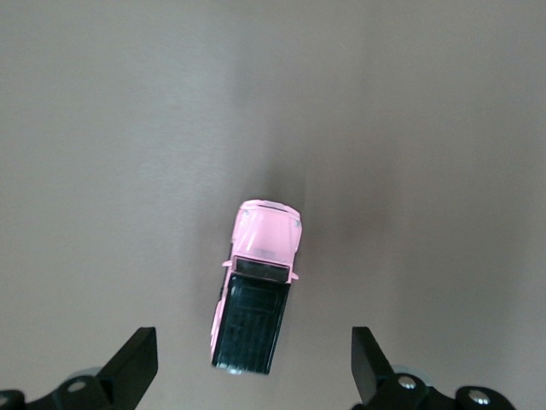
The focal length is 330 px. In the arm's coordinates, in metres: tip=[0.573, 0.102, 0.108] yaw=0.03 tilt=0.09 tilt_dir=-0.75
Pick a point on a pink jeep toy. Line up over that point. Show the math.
Pink jeep toy: pixel (260, 275)
Going straight down, the gripper lands at: (254, 287)
Offset right in the picture ≈ 0.004 m
Offset up in the picture ≈ 0.008 m
Picture right, in the arm's axes = (cos(yaw), sin(yaw)) = (cos(0.03), sin(0.03)) = (1.000, 0.030)
Picture up, in the arm's axes = (-sin(yaw), cos(yaw)) = (-0.030, 1.000)
Move = offset right · picture right + offset up · picture up = 0.004 · (1.000, 0.030) + 0.008 · (-0.030, 1.000) = (0.004, 0.008) m
New position = tip + move = (0.573, 0.102) + (0.004, 0.008) = (0.577, 0.110) m
Length of the move = √(0.004² + 0.008²) = 0.009 m
Lined up already (within 0.02 m)? 0.009 < 0.02, so yes
